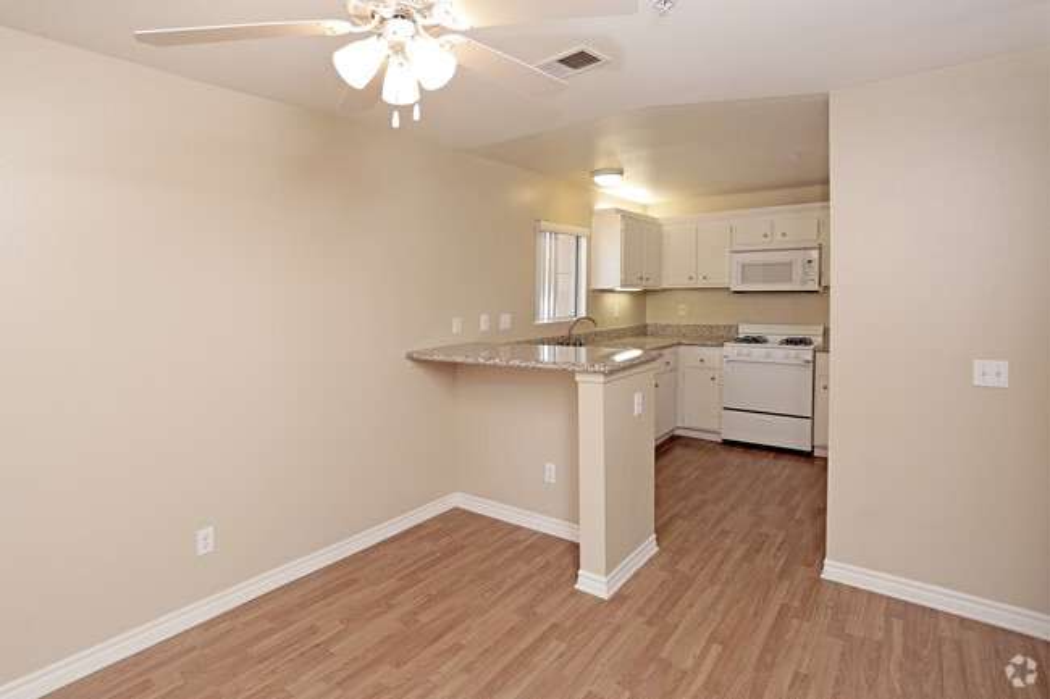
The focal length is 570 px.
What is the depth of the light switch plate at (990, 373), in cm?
237.9
